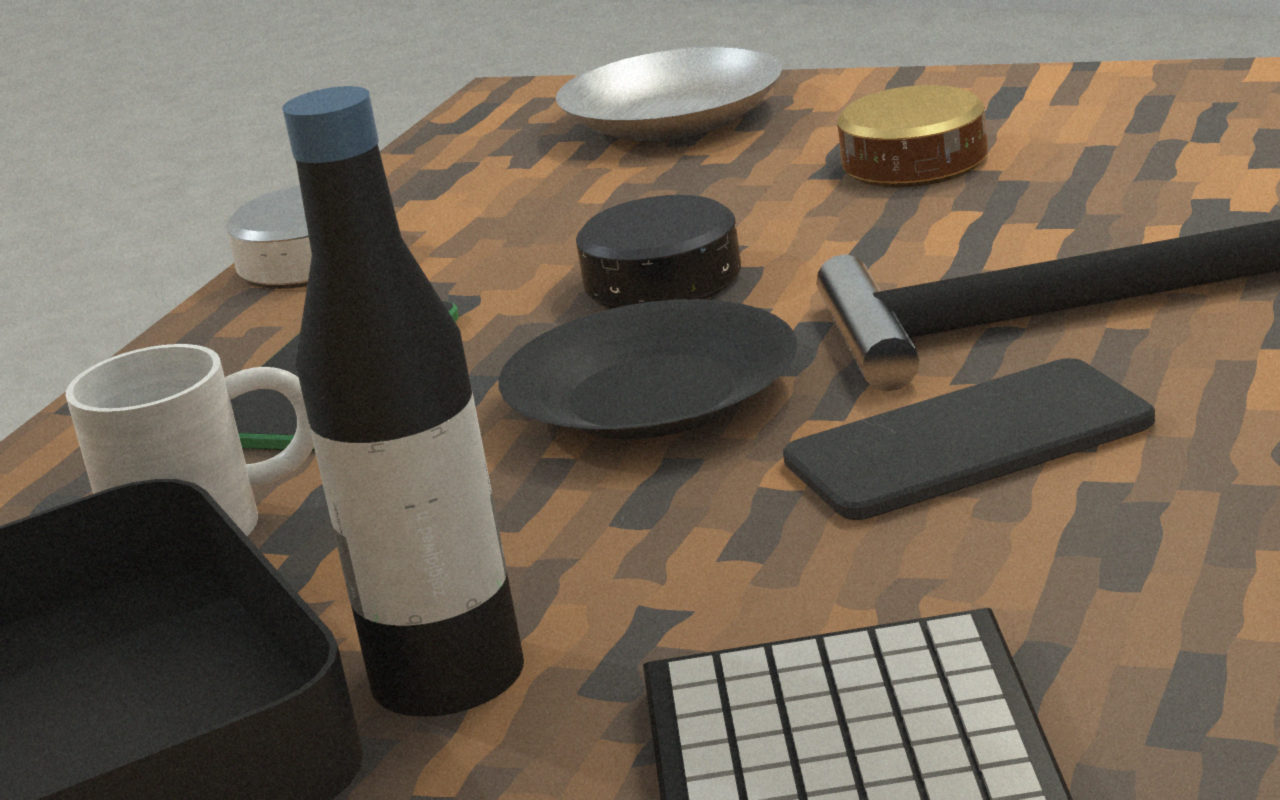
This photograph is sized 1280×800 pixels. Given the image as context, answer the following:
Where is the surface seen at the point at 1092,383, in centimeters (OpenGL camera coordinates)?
(20.0, 0.7, -97.1)

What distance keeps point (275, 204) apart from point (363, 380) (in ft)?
1.764

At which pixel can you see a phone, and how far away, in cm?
(965, 437), 94.2 cm

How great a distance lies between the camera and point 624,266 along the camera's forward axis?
3.698ft

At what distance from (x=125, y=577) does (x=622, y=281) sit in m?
0.316

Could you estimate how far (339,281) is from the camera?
0.757 meters

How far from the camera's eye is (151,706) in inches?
33.34

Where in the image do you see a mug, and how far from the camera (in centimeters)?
(179, 424), 93.3 centimeters

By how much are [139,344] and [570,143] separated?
338 millimetres

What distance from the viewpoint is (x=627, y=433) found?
99.7 centimetres

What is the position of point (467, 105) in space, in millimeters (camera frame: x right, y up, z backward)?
(-119, 204, -1518)

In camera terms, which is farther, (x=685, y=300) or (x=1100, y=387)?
(x=685, y=300)

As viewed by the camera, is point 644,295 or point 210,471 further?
point 644,295

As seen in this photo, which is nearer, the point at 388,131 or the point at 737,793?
the point at 737,793

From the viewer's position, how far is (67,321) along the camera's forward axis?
371.1cm

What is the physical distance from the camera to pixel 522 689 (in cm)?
82.5

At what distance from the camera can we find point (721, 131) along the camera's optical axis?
138.8 cm

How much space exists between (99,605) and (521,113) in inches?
25.20

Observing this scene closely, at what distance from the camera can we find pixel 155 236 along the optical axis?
4045 millimetres
